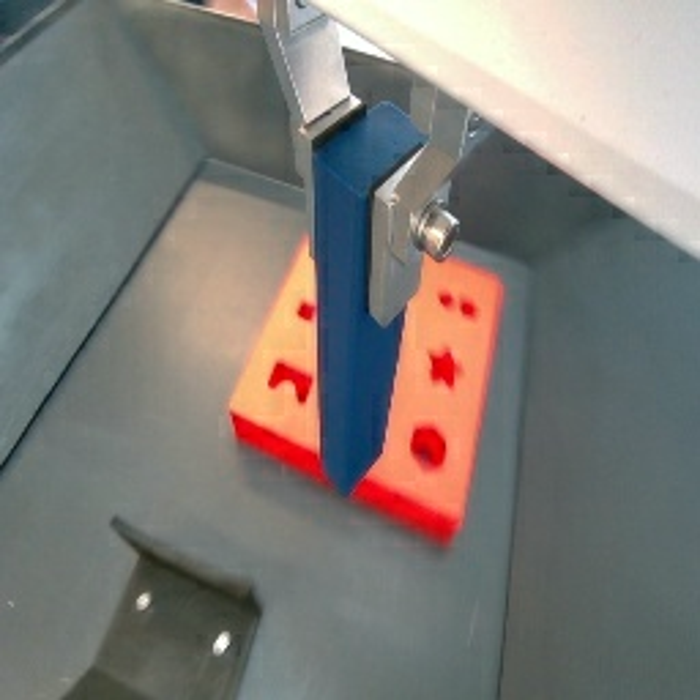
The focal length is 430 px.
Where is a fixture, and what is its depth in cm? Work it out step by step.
Pixel: (170, 616)
Opposite edges: (115, 615), (247, 651)
Size in the image = sqrt((247 - 115)**2 + (651 - 615)**2) = 137 px
Actual size ~ 11.8 cm
Distance = focal length * actual size / size in the image = 430 * 11.8 / 137 = 37.0 cm
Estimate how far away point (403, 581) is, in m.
0.395
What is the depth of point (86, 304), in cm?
49.7
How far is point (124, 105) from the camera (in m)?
0.565
